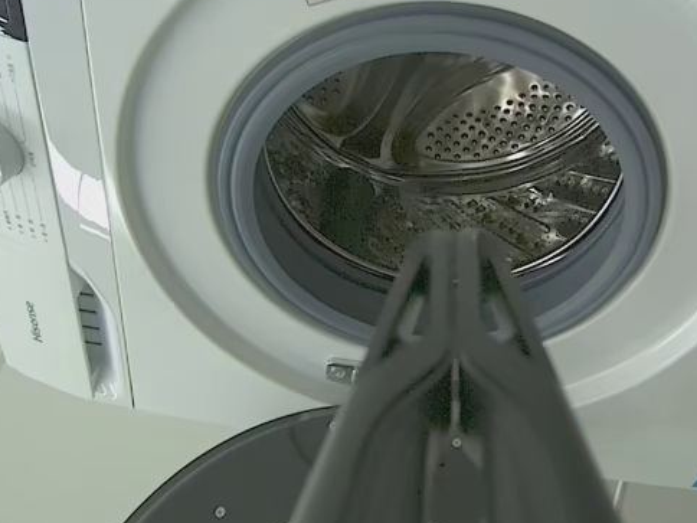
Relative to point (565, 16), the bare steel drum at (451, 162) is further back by 0.509m.
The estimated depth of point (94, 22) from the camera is 0.451m.
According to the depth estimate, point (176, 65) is 0.474m from the camera.
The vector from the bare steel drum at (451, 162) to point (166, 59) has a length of 0.520m.
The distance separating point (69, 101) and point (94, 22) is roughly 0.069m.
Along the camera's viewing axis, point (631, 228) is 0.524m out.
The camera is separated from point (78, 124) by 0.510m.
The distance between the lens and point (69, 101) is 0.499m.
